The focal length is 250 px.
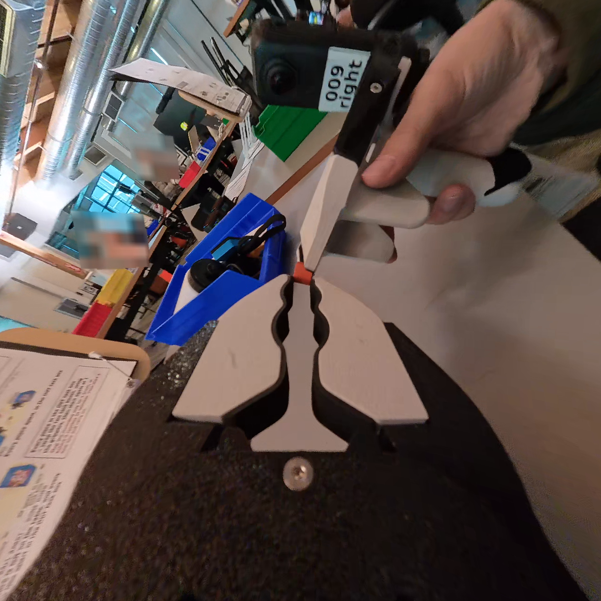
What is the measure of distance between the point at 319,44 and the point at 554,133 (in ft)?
0.572

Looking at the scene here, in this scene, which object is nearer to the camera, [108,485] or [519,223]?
[108,485]

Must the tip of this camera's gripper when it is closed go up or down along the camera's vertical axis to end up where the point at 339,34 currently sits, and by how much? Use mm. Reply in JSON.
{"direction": "up", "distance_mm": 160}

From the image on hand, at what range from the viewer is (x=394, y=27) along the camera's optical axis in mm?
725

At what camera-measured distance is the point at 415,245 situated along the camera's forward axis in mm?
274

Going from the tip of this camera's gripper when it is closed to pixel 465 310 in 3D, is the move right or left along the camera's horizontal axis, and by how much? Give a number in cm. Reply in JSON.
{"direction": "right", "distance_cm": 13.5}

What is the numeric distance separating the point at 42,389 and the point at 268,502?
1.646ft

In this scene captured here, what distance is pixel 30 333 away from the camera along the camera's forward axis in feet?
1.337

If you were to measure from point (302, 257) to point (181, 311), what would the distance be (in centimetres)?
33.6

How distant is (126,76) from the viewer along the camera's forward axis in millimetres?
884

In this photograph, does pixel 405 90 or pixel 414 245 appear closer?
pixel 405 90

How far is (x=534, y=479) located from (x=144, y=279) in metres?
2.215

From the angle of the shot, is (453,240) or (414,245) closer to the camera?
(453,240)

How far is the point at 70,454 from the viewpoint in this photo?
0.333 m

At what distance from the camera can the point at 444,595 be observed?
0.036m

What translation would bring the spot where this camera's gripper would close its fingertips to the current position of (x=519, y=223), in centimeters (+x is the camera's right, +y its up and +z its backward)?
(18.2, 5.3, -6.6)

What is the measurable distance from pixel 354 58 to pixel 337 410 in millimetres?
215

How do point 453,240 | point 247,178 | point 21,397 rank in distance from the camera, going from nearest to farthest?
point 453,240
point 21,397
point 247,178

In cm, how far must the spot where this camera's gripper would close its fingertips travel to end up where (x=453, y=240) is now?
18.6

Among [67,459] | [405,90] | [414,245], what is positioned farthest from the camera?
[67,459]

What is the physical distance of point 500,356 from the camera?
0.175 m

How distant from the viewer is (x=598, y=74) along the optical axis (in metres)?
0.143

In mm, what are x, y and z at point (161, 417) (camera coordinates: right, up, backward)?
(-34, -29, -63)

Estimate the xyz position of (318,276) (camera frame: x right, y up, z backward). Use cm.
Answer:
(2.6, 3.5, -37.1)

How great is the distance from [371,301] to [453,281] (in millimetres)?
82

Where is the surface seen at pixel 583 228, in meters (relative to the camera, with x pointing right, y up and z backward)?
(0.249, 0.064, -0.222)

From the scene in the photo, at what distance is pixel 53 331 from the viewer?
421 mm
